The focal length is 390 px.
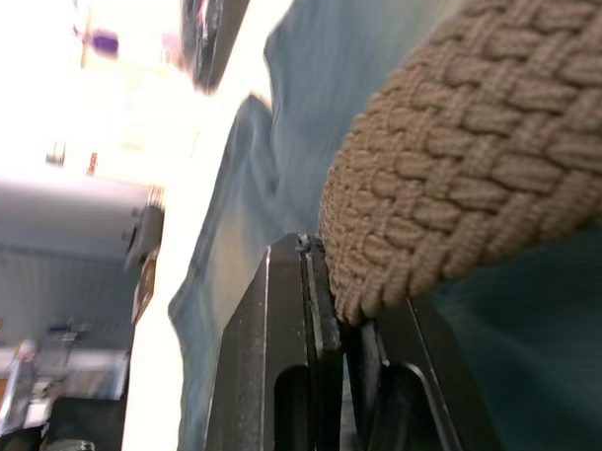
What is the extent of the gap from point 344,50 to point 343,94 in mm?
23

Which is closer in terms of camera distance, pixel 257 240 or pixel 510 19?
pixel 510 19

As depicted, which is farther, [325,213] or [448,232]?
[325,213]

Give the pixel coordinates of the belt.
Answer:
(481, 161)

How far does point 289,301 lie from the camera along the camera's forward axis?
6.4cm

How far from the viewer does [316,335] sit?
6.1 centimetres

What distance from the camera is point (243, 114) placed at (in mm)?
348

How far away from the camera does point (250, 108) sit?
1.099 feet

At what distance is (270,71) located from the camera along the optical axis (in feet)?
0.98

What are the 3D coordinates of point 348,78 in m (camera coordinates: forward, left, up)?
(0.191, -0.024, 0.074)

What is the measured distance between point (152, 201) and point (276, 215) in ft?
2.08

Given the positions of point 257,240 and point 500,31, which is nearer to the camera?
point 500,31

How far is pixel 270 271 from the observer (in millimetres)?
69

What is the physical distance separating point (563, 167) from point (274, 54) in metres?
0.28

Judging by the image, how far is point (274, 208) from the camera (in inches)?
9.75

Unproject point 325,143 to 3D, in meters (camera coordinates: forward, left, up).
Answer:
(0.204, -0.013, 0.044)

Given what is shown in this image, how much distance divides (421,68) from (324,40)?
17.7 cm

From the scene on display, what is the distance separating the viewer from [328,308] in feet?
0.21
